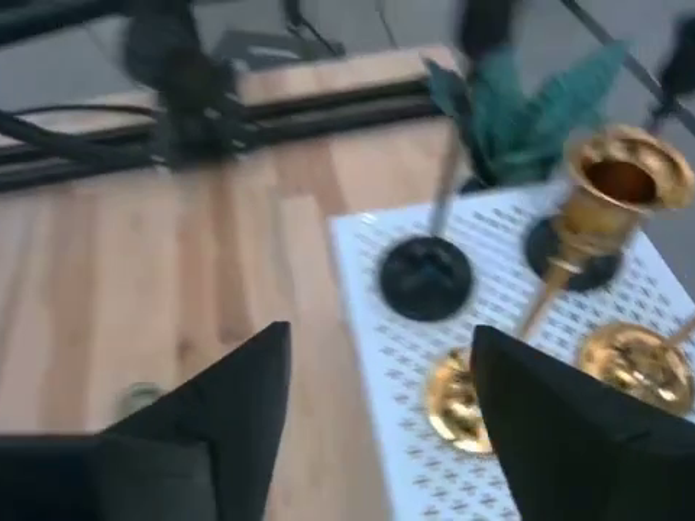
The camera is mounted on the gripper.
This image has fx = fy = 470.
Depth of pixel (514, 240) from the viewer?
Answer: 35.2 cm.
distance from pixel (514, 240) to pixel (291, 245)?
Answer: 27.5 cm.
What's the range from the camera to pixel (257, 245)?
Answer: 55.2 cm.
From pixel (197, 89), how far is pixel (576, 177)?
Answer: 53.9 cm.
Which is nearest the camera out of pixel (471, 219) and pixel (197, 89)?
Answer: Pixel (471, 219).
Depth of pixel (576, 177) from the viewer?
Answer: 12.9 cm.
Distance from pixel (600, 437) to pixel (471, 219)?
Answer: 31.6 cm.
